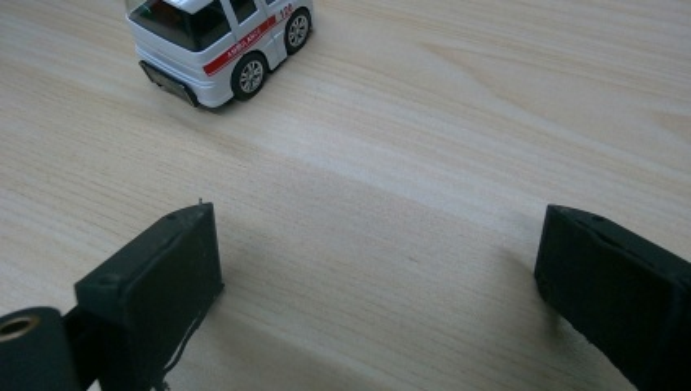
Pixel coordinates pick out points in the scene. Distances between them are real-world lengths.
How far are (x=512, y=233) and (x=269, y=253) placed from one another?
0.234 ft

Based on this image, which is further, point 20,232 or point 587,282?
point 20,232

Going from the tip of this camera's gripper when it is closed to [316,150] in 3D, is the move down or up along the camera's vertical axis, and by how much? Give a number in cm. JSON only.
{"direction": "up", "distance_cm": 2.2}

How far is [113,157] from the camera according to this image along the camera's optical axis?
0.119 metres

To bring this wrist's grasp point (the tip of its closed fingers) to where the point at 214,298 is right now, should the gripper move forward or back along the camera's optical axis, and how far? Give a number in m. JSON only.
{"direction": "back", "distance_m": 0.024}

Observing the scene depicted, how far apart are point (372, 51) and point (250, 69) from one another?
0.050 metres

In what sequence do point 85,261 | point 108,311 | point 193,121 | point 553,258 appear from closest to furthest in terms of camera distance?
point 108,311 < point 553,258 < point 85,261 < point 193,121

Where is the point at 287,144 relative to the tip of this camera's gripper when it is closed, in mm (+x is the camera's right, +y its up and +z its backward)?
(-28, 24, -8)

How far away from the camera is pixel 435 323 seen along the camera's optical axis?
0.304 ft

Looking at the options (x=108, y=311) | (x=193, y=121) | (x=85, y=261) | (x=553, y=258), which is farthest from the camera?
(x=193, y=121)

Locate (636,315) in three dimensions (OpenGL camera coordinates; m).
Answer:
(0.050, -0.021, -0.060)

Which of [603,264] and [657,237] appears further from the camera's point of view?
[657,237]

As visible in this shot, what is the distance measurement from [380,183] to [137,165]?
0.081m

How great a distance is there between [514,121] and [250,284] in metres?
0.103

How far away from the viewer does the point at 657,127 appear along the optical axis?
0.402ft

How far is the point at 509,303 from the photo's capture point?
95mm

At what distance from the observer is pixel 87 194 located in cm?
11.2

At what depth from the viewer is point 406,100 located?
130 mm

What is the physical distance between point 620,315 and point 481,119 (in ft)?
0.257

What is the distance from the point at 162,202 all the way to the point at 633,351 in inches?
4.75

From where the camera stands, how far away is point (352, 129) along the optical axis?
0.123m

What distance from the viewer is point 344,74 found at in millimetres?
136

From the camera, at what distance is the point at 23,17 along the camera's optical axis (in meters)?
0.154

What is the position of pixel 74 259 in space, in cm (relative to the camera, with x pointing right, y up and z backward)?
(-7.8, -1.9, -10.2)

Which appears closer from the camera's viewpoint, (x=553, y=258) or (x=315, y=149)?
(x=553, y=258)

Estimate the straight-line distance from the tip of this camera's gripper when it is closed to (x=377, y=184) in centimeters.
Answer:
1.0

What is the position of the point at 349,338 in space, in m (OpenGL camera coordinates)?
(0.001, -0.037, -0.091)
